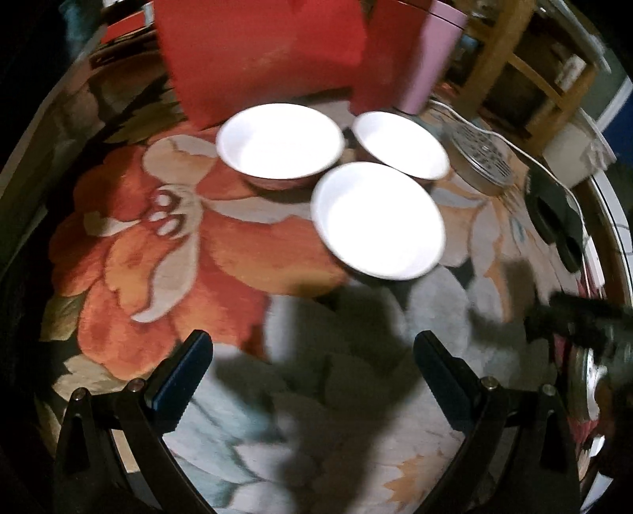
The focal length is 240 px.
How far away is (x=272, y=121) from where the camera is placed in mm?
221

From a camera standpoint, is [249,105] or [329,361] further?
[249,105]

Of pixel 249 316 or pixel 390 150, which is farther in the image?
pixel 390 150

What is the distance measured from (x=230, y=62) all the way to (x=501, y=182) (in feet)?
1.25

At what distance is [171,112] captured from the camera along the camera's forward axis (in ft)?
0.88

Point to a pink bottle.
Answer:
(433, 55)

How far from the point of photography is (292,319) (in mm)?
190

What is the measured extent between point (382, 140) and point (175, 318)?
0.934 ft

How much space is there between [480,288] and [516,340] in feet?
0.30

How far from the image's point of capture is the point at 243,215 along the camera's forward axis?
0.22 metres

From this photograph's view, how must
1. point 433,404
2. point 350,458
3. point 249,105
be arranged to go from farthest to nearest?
point 249,105 → point 433,404 → point 350,458

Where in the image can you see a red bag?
[257, 51]

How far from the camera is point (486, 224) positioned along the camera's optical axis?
267 mm

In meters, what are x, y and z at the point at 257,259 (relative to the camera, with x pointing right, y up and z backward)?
(-0.049, 0.003, -0.204)

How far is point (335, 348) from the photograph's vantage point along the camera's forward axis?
0.19 meters

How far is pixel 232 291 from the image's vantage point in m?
0.19

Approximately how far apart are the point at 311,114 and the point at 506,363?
350 millimetres

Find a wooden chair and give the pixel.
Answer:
[504, 49]

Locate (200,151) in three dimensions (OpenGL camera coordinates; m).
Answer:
(-0.135, 0.132, -0.243)

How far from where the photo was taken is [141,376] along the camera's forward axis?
0.15 m

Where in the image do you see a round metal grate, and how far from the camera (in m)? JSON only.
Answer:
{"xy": [481, 158], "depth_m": 0.268}

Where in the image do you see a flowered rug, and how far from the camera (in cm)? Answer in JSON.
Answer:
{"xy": [166, 253], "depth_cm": 19.3}
